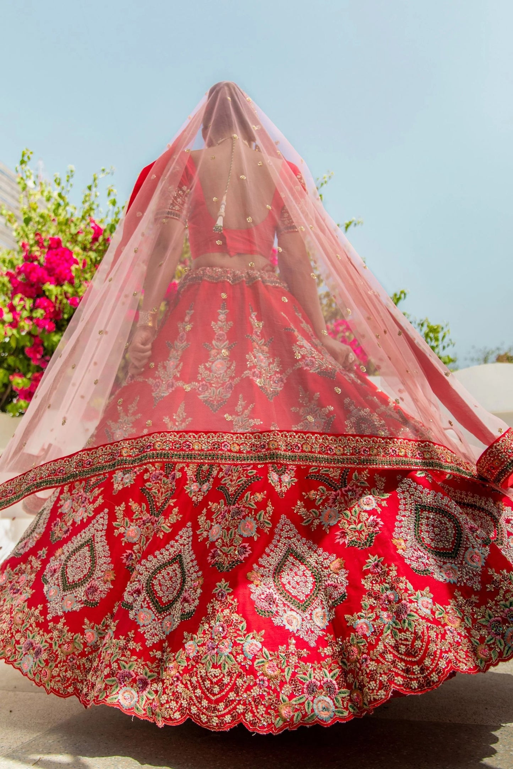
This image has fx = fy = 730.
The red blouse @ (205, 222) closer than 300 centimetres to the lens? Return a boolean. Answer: True
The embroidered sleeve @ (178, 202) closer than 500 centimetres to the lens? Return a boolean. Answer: True
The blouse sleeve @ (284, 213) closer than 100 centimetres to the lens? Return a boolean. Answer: False
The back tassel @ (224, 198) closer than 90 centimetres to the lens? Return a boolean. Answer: False
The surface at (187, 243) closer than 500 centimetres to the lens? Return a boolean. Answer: True
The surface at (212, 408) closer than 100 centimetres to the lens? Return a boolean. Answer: False
